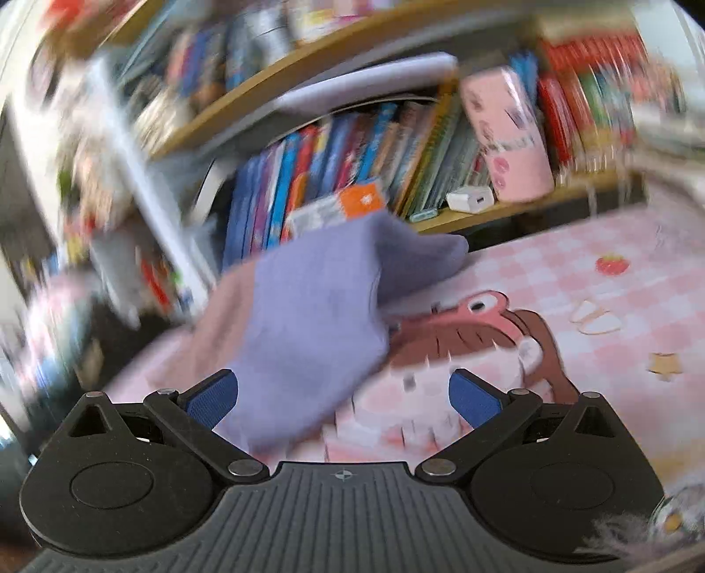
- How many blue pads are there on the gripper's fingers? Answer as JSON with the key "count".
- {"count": 2}
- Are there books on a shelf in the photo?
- Yes, there are.
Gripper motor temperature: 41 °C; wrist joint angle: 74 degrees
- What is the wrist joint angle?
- The wrist joint angle is 74 degrees.
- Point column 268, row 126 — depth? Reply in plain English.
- From where the picture was taken, point column 268, row 126 is about 54.3 centimetres away.
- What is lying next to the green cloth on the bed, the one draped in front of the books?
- The cloth is purple, not green; a brown cartoon animal print is beside it.
